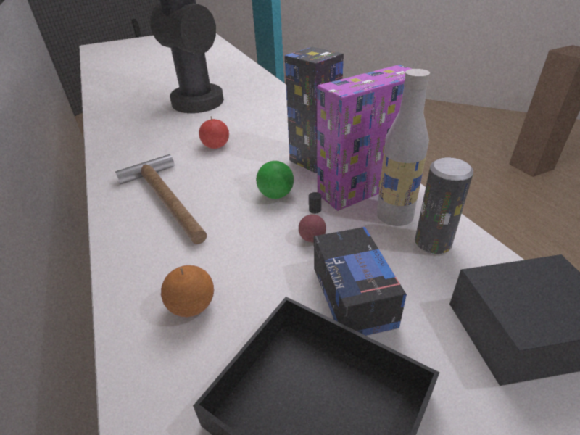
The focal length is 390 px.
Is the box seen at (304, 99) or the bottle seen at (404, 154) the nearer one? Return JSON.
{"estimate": "bottle"}
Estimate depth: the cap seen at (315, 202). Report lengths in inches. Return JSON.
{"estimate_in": 25.0}
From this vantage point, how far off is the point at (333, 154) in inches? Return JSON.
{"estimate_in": 23.6}
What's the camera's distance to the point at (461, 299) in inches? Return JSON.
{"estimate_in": 18.0}
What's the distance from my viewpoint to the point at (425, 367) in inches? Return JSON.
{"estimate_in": 14.8}
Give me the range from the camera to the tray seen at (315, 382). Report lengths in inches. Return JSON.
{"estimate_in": 16.2}
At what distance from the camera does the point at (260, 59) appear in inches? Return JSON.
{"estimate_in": 94.2}
